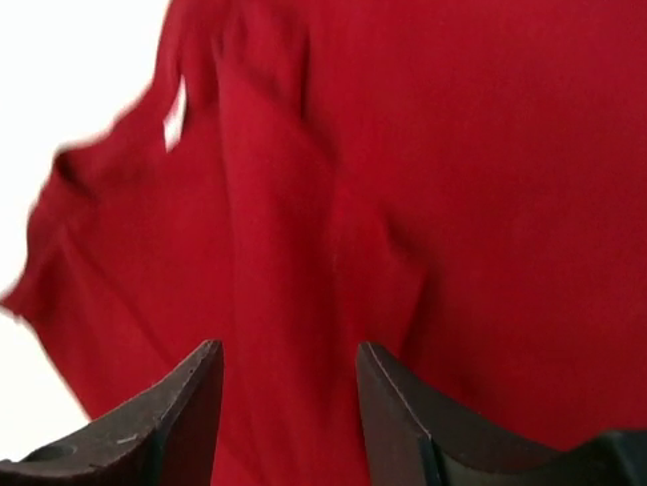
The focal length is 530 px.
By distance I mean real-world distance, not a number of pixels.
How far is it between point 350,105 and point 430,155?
36 millimetres

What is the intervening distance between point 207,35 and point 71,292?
5.89 inches

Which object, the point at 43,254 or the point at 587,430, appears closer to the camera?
the point at 587,430

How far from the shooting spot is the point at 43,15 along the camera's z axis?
29.1 cm

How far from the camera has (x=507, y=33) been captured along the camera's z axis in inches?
6.77

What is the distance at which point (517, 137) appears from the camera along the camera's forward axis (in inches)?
6.77

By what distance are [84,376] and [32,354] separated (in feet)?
0.171

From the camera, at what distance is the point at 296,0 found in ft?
0.677

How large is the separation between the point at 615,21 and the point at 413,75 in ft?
0.197

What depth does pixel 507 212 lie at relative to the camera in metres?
0.173

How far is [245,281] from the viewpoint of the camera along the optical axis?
0.699 feet

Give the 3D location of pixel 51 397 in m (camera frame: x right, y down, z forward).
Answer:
(-0.156, 0.088, 0.292)

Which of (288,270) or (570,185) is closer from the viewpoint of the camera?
(570,185)

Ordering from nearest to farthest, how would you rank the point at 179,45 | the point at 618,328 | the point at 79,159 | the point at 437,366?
1. the point at 618,328
2. the point at 437,366
3. the point at 179,45
4. the point at 79,159

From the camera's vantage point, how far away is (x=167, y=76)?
242 mm

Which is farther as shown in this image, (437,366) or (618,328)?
(437,366)

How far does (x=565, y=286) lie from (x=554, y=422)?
0.142 ft

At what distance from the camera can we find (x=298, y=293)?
0.657ft

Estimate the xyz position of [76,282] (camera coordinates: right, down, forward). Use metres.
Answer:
(-0.130, 0.021, 0.270)

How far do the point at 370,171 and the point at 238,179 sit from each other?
2.18 inches

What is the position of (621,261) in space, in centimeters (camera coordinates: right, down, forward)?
(8.7, 0.6, 15.9)

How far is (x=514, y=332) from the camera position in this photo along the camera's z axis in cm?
17.2

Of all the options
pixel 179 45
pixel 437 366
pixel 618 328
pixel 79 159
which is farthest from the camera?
pixel 79 159
